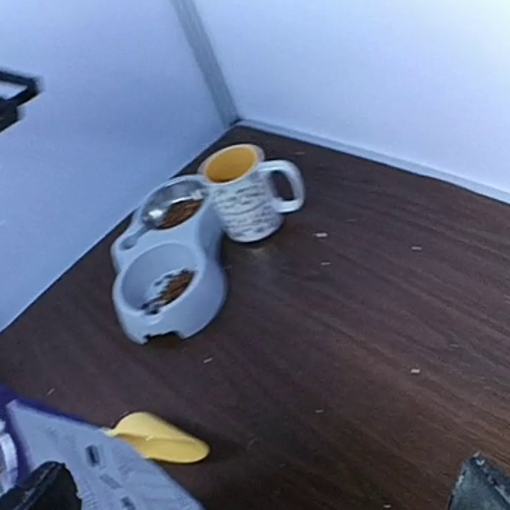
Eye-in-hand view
Q: Give me the width of the white patterned mug, please. Roughly is fine.
A: 12 centimeters
Q: Tell me the distance from the viewpoint to the white patterned mug. Roughly is fine.
A: 61 centimeters
